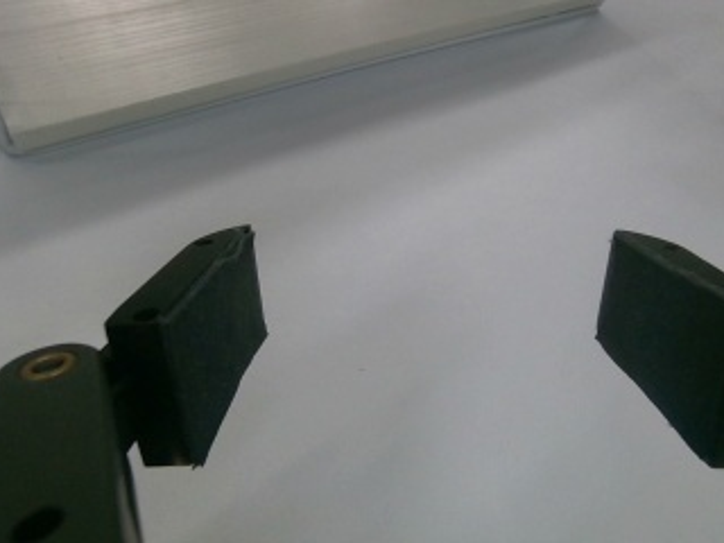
Relative to the camera, the point at [130, 80] is deeper than the point at [548, 471] by 6 centimeters.
The difference in camera distance, the point at [535, 268] minus the point at [682, 250], is 13 centimeters.
The range from the camera to the point at [539, 449] is 18 centimeters.
Measured from the camera, the point at [35, 220] is 20 centimeters away.
